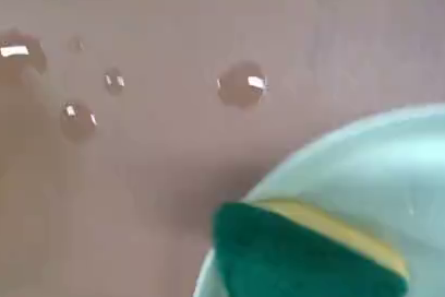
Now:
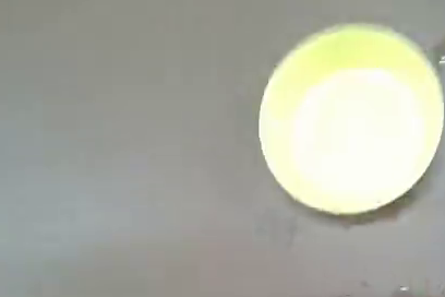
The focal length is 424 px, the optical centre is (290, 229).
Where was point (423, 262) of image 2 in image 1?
out of view
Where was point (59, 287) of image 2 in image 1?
out of view
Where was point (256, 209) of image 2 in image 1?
out of view
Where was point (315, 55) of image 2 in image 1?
out of view
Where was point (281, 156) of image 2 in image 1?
out of view
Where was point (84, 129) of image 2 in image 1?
out of view
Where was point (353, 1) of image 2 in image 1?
out of view
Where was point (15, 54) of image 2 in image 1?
out of view
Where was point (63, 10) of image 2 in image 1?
out of view
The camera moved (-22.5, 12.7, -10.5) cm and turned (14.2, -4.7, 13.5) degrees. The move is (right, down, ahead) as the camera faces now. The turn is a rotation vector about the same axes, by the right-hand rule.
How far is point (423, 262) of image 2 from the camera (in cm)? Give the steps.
In image 1: out of view, so can't triangulate
Estimated depth ≈ 30.6 cm
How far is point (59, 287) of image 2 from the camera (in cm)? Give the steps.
In image 1: out of view, so can't triangulate
Estimated depth ≈ 39.3 cm
